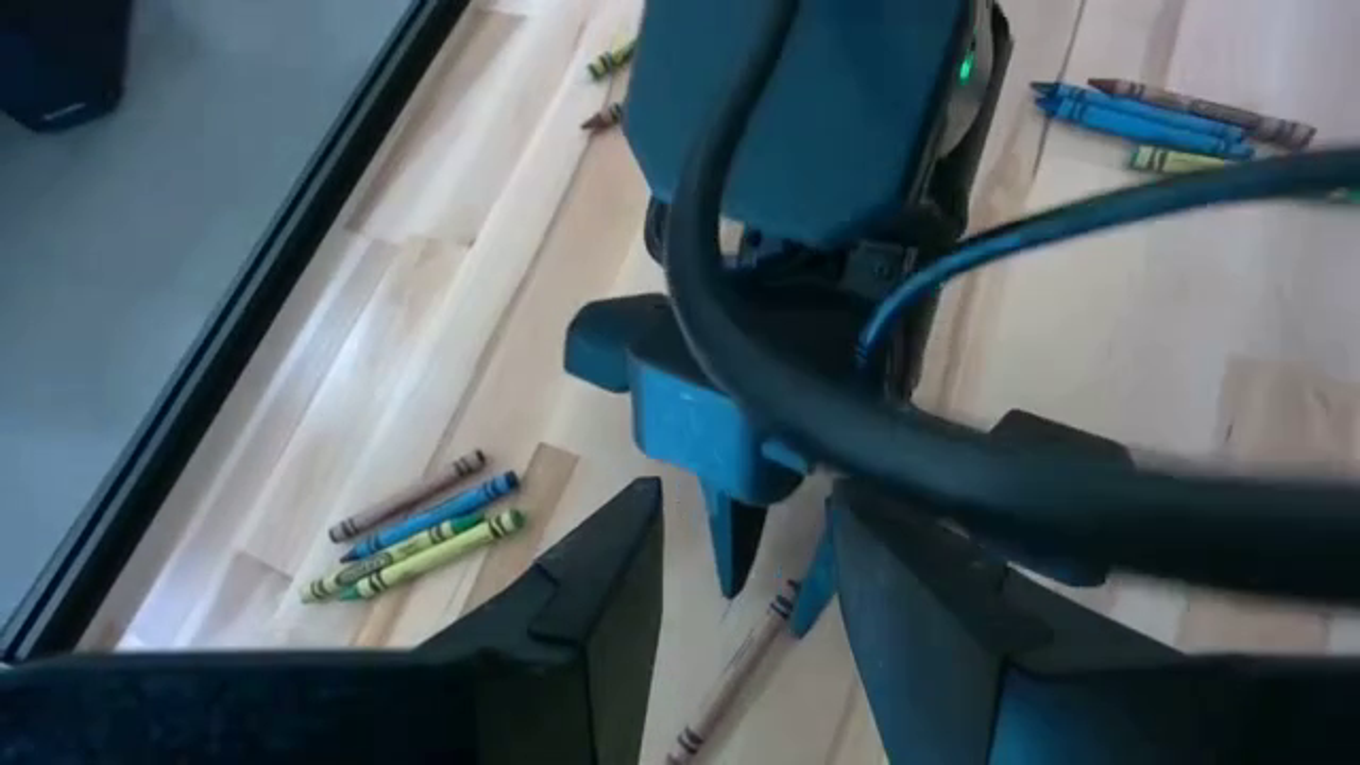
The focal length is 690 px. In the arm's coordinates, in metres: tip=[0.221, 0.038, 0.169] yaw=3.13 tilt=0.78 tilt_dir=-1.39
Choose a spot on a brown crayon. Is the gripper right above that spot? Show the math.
Brown crayon: pixel (1278, 130)
Where the gripper would land: (800, 617)
Gap right in the picture ≈ 0.221 m
Gap up in the picture ≈ 0.195 m
Picture right, in the arm's axes = (cos(yaw), sin(yaw)) = (cos(3.13), sin(3.13)) = (-1.000, 0.012)
Picture up, in the arm's axes = (-sin(yaw), cos(yaw)) = (-0.012, -1.000)
Move = gap right · picture right + gap up · picture up = 0.221 · (-1.000, 0.012) + 0.195 · (-0.012, -1.000) = (-0.223, -0.192) m
Target = tip + move = (0.221, 0.038) + (-0.223, -0.192) = (-0.002, -0.154) m
Length of the move = √((-0.223)² + (-0.192)²) = 0.294 m
Lined up (within 0.02 m)? 0.294 ≥ 0.02, so no
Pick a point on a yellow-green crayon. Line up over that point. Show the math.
Yellow-green crayon: pixel (506, 521)
Where the gripper would land: (800, 617)
Gap right in the picture ≈ -0.127 m
Gap up in the picture ≈ 0.043 m
Picture right, in the arm's axes = (cos(yaw), sin(yaw)) = (cos(3.13), sin(3.13)) = (-1.000, 0.012)
Picture up, in the arm's axes = (-sin(yaw), cos(yaw)) = (-0.012, -1.000)
Move = gap right · picture right + gap up · picture up = -0.127 · (-1.000, 0.012) + 0.043 · (-0.012, -1.000) = (0.126, -0.045) m
Target = tip + move = (0.221, 0.038) + (0.126, -0.045) = (0.347, -0.007) m
Length of the move = √(0.126² + (-0.045)²) = 0.134 m
Already lined up (within 0.02 m)? 0.134 ≥ 0.02, so no
